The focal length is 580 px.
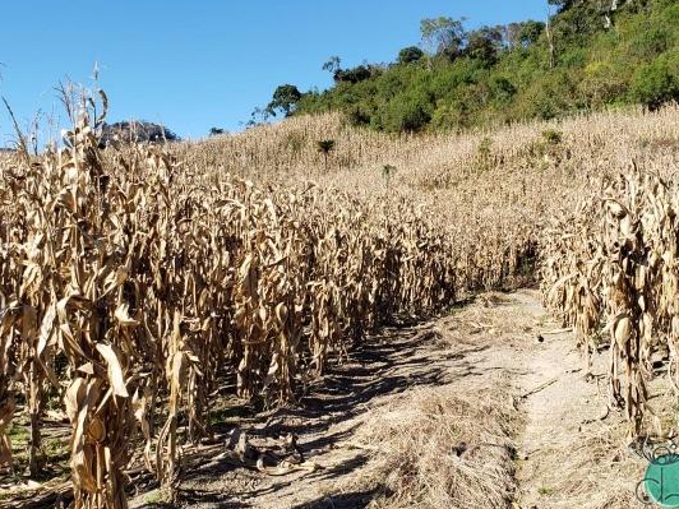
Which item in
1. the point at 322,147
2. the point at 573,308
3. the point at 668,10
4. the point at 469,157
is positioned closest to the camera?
the point at 573,308

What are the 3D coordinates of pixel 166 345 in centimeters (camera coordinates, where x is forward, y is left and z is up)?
(455, 132, -69)

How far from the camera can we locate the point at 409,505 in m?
3.77

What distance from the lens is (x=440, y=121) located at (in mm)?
38186

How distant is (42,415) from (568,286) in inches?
284

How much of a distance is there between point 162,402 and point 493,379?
3.44 meters

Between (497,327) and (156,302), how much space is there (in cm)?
616

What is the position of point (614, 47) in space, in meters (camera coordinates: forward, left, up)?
(38.12, -18.85, 14.17)

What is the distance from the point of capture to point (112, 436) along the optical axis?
9.89 feet

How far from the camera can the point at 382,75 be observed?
51888 millimetres

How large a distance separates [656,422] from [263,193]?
4980mm

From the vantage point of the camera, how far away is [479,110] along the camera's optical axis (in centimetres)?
3774

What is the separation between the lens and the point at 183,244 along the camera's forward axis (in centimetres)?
491

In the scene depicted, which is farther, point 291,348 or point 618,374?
point 291,348

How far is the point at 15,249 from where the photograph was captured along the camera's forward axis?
3292 mm

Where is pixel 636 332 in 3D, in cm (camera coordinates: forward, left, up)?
(419, -219, -57)

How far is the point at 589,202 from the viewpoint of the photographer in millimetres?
8600

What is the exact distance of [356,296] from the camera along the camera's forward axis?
848cm

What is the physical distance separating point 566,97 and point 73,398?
34.8 meters

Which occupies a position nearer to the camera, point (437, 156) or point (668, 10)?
point (437, 156)

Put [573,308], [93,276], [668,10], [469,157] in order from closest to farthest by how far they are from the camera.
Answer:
[93,276]
[573,308]
[469,157]
[668,10]

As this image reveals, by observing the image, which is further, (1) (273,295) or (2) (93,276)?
(1) (273,295)

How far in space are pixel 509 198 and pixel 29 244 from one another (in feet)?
59.6
